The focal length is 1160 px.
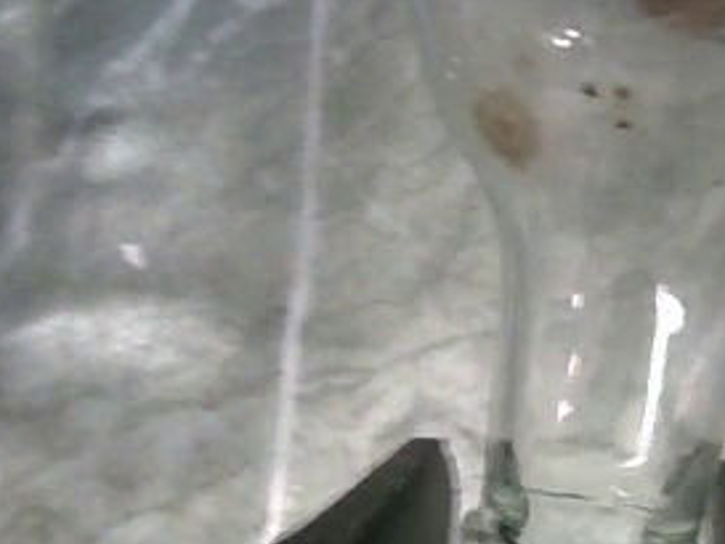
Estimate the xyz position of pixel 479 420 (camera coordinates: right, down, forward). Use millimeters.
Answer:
(22, 27, 211)

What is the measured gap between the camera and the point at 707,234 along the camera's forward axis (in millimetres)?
116

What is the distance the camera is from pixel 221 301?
22.8 centimetres

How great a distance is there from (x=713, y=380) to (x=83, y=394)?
148mm

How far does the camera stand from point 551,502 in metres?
0.123

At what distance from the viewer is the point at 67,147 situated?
23.9 cm

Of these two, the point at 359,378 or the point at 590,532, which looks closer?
the point at 590,532

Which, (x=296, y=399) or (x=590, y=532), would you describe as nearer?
(x=590, y=532)

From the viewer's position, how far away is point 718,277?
11.8 centimetres

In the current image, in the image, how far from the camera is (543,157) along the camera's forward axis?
11.8 centimetres

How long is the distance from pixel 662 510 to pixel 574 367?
1.9 cm

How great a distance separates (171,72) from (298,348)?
0.187ft

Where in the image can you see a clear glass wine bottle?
(646,46)

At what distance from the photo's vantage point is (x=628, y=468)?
122 mm

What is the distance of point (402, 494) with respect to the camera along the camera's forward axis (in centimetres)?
12.2

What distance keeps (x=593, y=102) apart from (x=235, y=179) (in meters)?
0.121

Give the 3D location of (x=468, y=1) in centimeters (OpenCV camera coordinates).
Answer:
(1.1, -2.7, 11.9)
